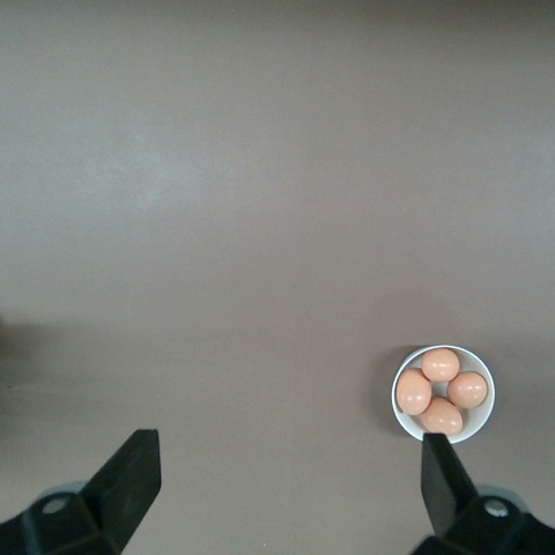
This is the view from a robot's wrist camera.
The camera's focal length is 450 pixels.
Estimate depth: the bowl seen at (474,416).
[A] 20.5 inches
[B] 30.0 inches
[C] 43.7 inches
A
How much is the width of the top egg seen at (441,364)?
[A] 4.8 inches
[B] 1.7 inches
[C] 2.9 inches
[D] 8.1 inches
B
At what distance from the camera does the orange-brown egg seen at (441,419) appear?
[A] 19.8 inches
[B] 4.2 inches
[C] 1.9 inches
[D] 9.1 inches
A
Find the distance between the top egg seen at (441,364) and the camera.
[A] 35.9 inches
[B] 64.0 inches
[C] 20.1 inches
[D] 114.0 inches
C
